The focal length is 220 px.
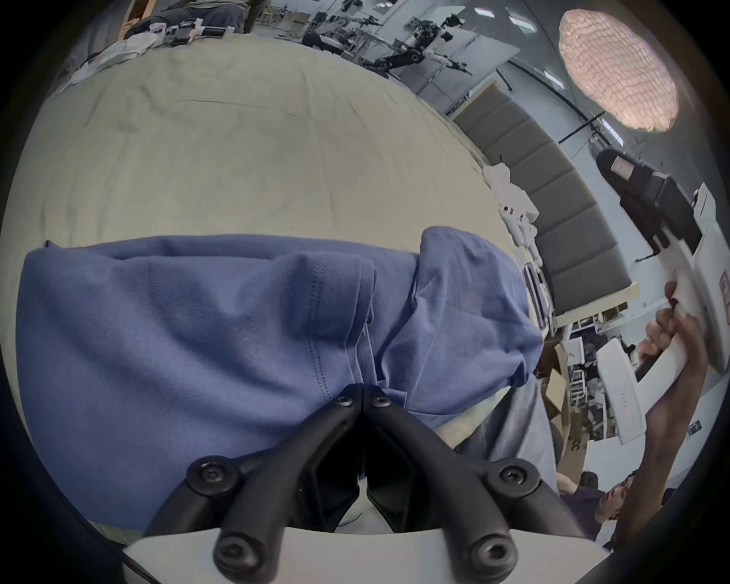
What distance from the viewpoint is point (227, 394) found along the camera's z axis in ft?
0.264

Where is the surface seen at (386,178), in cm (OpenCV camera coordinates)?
(2.4, -13.2, 22.8)

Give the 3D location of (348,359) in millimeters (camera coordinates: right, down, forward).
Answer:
(-9, 37, 114)

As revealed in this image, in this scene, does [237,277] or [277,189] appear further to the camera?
[277,189]

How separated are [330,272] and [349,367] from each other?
0.170ft

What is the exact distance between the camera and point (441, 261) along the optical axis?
0.158 metres

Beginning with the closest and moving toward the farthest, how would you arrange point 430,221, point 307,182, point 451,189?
point 307,182, point 430,221, point 451,189

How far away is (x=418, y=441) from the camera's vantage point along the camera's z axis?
2.36 inches

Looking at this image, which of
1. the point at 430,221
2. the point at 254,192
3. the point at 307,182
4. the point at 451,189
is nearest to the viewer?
the point at 254,192

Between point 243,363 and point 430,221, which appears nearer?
point 243,363

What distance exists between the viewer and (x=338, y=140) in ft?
0.692

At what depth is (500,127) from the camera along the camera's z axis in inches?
26.70

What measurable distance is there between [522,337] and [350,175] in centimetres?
22.8

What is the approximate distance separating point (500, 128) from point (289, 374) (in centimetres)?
120.1

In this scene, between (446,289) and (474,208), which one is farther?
(474,208)

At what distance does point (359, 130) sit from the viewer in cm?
24.7

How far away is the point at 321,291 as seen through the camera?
104mm

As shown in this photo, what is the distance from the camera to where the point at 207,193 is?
0.357 ft

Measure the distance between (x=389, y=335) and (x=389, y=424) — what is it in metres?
0.067

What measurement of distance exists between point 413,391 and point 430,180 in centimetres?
30.7

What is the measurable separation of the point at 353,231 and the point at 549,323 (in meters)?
0.641

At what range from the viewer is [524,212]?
0.584 meters

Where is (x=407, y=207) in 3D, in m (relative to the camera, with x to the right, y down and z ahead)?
(0.048, -0.096, 0.229)
